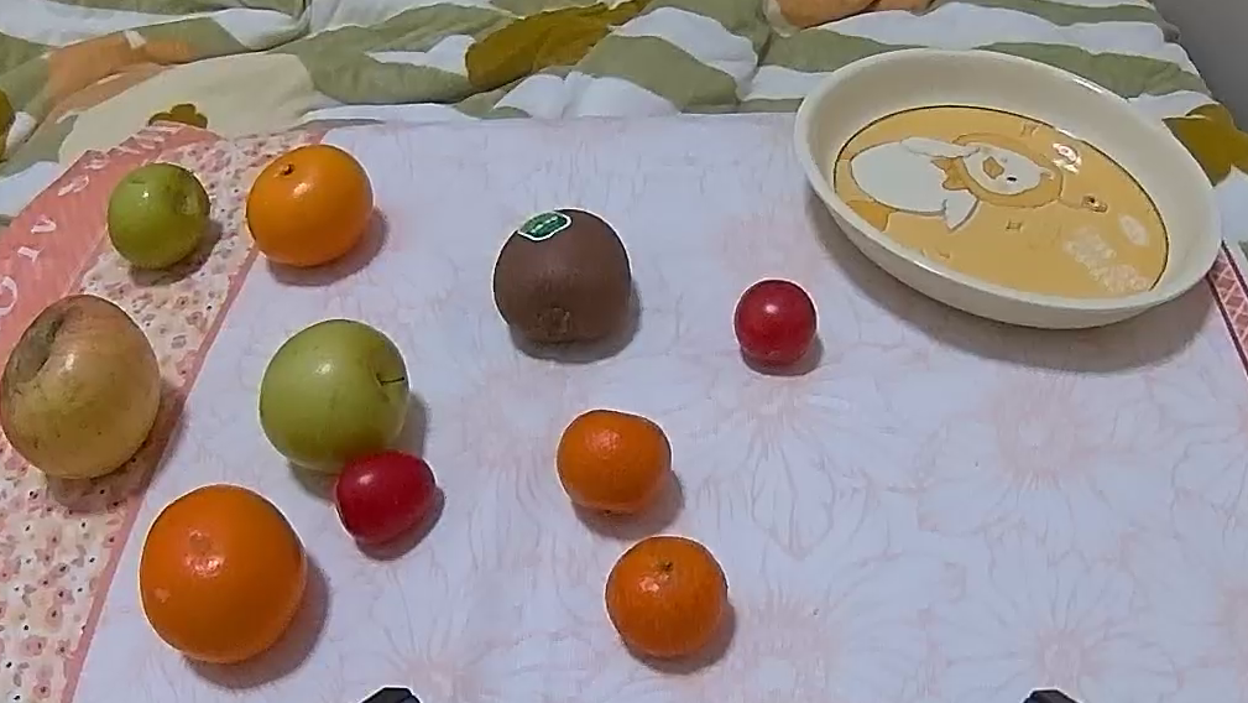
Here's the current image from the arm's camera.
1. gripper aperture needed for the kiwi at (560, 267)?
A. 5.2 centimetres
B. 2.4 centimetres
A
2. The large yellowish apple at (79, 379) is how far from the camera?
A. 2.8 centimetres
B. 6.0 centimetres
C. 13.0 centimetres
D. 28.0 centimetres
D
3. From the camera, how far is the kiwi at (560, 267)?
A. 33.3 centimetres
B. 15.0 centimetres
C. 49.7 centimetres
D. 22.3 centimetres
A
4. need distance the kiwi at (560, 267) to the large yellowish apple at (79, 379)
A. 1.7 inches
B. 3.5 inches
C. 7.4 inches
C
